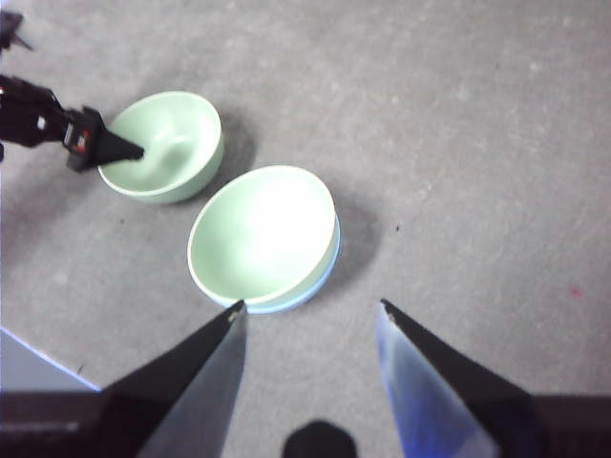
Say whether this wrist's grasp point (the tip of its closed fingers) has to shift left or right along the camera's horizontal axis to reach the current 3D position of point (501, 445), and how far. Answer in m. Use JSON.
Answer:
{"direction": "right", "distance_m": 0.029}

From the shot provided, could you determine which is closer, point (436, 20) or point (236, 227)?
point (236, 227)

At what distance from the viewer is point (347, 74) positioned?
20.73 inches

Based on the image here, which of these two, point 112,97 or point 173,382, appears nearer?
point 173,382

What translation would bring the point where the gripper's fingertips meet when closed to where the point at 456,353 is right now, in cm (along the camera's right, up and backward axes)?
(3.3, -0.3, 3.6)

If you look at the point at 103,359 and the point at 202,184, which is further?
the point at 202,184

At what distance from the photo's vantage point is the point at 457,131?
46.2 cm

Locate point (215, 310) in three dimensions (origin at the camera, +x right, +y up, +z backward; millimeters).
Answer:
(-94, -79, -412)

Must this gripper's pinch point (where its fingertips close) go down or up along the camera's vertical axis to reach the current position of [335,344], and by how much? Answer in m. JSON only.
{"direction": "down", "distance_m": 0.078}

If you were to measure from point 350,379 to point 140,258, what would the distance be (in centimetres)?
24.9

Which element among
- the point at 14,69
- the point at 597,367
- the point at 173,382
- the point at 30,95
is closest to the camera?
the point at 173,382

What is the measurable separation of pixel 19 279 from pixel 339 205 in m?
0.35

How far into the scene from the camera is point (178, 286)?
430 millimetres

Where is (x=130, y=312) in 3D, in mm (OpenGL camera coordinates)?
(-180, -84, -425)

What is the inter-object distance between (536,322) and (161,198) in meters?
0.37

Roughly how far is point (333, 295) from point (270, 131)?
0.710 ft

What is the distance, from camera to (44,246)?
18.83 inches

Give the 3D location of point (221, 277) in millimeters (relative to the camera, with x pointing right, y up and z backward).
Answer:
(-83, -45, -389)

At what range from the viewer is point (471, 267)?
391 mm

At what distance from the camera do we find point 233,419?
14.38 inches

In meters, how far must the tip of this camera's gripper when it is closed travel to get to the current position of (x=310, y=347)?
0.26

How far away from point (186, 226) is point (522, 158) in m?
0.35

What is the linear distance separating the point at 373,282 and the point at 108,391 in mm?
336

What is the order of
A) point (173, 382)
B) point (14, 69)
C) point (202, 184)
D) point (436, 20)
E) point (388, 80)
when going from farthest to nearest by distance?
point (14, 69)
point (436, 20)
point (388, 80)
point (202, 184)
point (173, 382)

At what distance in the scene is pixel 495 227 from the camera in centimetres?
40.5

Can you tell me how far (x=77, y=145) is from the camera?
1.360ft

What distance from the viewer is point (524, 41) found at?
506mm
